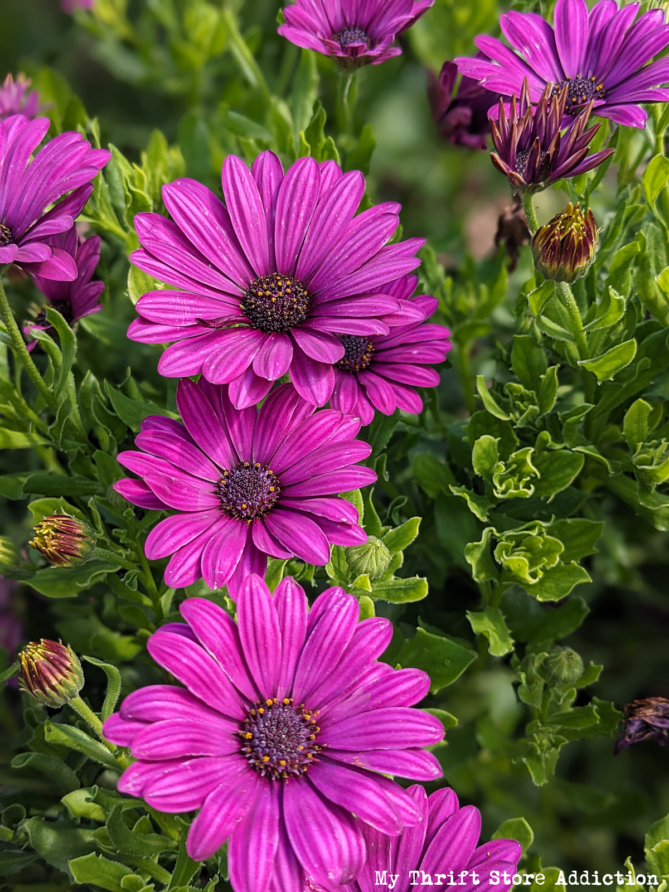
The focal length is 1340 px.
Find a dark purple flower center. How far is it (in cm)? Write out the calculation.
Position in the image: (280, 738)
Edges: (267, 699), (292, 776)
Apparent size = sqrt((292 - 267)^2 + (776 - 699)^2) = 81 px
Actual size ≈ 1.5 cm
Distance from the camera = focal length * actual size / apparent size = 1340 * 1.5 / 81 = 24.8 cm
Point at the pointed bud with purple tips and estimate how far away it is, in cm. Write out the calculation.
Position in the image: (542, 141)
Edges: (493, 136), (613, 150)
Apparent size = sqrt((613 - 493)^2 + (150 - 136)^2) = 121 px
Actual size ≈ 2.4 cm
Distance from the camera = focal length * actual size / apparent size = 1340 * 2.4 / 121 = 26.6 cm
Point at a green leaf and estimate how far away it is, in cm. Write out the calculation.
Position in the image: (71, 578)
Edges: (32, 587), (120, 566)
Apparent size = sqrt((120 - 32)^2 + (587 - 566)^2) = 90 px
Actual size ≈ 1.9 cm
Distance from the camera = focal length * actual size / apparent size = 1340 * 1.9 / 90 = 28.3 cm
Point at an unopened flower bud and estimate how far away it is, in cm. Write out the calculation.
Position in the image: (566, 245)
Edges: (548, 279), (588, 208)
Apparent size = sqrt((588 - 548)^2 + (279 - 208)^2) = 81 px
Actual size ≈ 1.6 cm
Distance from the camera = focal length * actual size / apparent size = 1340 * 1.6 / 81 = 26.5 cm
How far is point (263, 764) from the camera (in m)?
0.251
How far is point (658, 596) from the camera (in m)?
0.411
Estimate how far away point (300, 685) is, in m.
0.261
